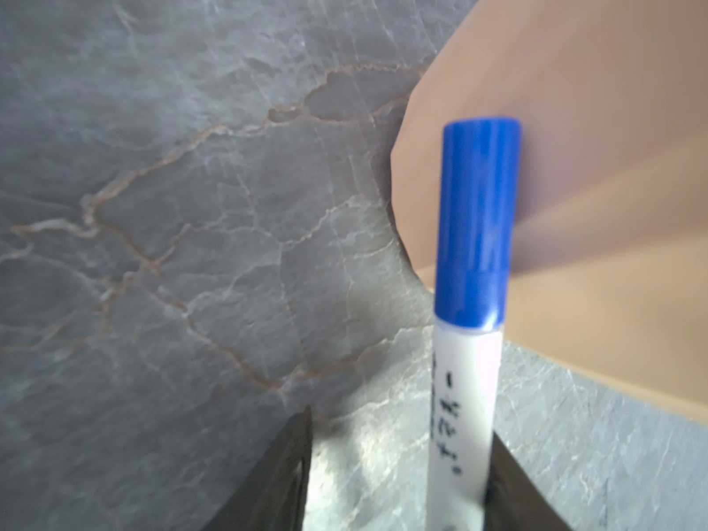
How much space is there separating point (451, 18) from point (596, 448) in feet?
0.805

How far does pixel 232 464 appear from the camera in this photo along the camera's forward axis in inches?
3.66

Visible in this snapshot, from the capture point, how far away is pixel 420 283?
121mm

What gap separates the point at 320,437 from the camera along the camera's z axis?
0.104m

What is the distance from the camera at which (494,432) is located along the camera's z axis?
0.083 m

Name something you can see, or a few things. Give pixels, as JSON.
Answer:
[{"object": "white pen", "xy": [464, 414]}, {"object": "blue pen cap", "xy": [479, 220]}]

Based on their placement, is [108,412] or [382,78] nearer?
[108,412]

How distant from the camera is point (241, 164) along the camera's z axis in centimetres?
9.3

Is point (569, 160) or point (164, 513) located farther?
point (164, 513)

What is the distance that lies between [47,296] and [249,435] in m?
0.060

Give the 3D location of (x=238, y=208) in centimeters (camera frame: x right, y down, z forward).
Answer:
(-3.4, -1.6, 9.3)

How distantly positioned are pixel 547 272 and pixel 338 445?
8.9cm

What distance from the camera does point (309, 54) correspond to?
0.331 feet

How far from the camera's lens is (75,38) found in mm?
78

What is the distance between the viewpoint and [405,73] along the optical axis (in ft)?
0.382

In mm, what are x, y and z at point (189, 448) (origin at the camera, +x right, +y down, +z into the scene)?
(-45, 48, 89)

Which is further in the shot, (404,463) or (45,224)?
(404,463)

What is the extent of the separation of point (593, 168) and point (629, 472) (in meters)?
0.276
